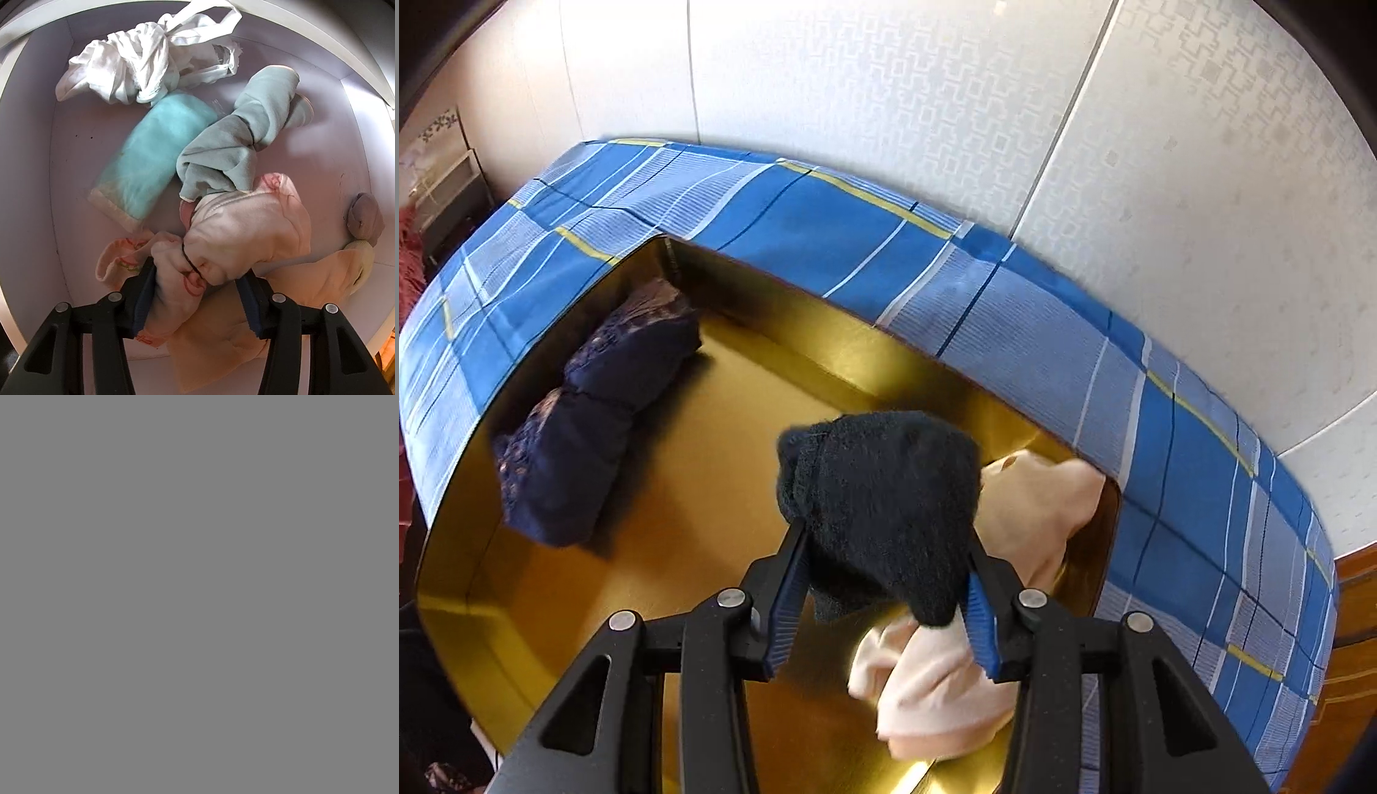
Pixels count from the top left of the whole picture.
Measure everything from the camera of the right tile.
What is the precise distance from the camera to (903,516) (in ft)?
0.31

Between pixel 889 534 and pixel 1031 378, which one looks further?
pixel 1031 378

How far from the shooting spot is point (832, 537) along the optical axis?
102 mm

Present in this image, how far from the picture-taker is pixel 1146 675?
0.05 meters

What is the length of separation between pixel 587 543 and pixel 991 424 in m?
0.24

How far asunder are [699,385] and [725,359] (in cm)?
2.4

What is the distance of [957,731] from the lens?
0.11 metres

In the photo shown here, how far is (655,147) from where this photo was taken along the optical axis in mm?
337

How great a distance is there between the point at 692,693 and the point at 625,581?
0.17 m

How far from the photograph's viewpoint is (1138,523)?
0.20 metres

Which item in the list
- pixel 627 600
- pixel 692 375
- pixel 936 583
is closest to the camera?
pixel 936 583

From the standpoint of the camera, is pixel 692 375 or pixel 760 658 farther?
pixel 692 375

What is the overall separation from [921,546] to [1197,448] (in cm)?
29.2

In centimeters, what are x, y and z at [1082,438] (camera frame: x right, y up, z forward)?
(13.3, -1.0, 22.3)

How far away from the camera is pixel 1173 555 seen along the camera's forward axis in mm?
195

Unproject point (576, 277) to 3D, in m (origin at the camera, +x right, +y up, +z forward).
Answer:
(-0.273, 0.132, 0.238)

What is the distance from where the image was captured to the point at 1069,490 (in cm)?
15.2
